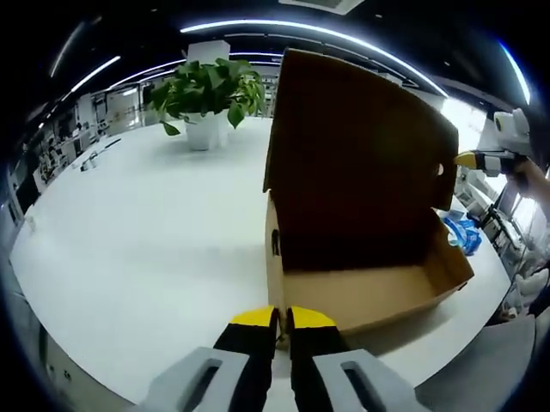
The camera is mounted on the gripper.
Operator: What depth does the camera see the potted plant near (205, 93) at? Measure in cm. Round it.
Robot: 33
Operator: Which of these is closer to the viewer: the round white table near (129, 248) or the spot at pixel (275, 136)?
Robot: spot at pixel (275, 136)
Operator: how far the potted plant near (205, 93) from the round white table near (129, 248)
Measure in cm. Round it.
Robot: 38
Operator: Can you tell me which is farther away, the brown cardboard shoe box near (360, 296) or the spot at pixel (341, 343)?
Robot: brown cardboard shoe box near (360, 296)
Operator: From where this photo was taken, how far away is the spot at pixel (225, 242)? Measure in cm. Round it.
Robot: 26
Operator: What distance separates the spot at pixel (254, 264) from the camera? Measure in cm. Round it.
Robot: 24
